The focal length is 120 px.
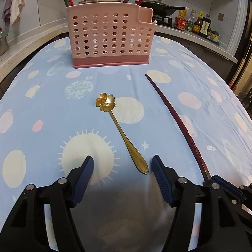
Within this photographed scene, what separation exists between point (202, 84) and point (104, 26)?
256 millimetres

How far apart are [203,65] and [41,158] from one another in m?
0.525

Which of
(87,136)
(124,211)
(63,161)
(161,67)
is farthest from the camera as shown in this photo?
(161,67)

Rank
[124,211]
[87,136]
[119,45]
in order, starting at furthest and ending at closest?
[119,45] > [87,136] > [124,211]

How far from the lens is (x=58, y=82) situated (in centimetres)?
19.0

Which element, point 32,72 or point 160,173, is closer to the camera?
point 160,173

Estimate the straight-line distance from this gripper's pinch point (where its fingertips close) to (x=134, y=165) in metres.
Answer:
0.017

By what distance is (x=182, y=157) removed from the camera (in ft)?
0.432

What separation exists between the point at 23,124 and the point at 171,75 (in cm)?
30.2

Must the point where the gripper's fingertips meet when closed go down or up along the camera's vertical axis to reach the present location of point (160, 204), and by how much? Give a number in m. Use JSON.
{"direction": "down", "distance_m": 0.045}

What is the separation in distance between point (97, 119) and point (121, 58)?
165 mm

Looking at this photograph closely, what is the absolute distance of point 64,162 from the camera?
115mm

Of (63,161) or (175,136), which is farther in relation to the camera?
(175,136)

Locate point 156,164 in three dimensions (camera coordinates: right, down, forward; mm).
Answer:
(30, 37, 108)

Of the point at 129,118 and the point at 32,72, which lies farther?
the point at 32,72

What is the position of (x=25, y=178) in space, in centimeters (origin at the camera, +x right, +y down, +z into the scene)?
(-11.9, 6.3, 9.4)

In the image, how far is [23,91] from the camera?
17.3 centimetres

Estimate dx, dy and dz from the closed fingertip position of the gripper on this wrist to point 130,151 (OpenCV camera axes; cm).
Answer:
(0.9, -0.7, 0.0)

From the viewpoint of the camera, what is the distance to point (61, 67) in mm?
225

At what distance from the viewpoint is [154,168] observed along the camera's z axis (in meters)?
0.116

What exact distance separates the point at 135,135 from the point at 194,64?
0.351 metres

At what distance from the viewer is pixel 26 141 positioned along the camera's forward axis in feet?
0.394

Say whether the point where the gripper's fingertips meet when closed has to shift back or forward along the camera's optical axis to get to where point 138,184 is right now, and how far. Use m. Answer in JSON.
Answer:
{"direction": "back", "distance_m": 0.020}

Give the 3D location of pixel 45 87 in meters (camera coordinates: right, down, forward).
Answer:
(-0.152, -0.072, 0.181)

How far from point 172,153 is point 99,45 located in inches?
9.14

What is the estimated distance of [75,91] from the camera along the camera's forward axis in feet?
0.589

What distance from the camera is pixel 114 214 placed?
0.091 m
